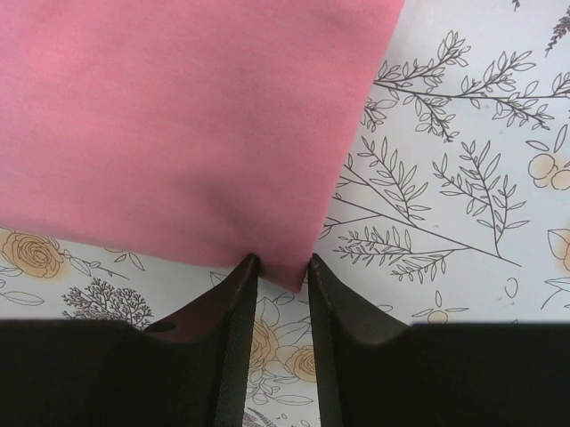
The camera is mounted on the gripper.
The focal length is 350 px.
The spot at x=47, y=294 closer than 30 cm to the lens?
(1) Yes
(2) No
1

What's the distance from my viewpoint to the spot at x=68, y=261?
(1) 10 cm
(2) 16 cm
2

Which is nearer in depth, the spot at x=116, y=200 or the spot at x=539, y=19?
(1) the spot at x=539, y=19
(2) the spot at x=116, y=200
1

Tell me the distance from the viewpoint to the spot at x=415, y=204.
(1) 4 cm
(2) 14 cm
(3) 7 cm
2

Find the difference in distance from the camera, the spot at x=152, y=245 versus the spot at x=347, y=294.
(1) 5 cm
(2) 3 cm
1

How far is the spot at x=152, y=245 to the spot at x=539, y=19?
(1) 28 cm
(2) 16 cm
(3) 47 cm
2

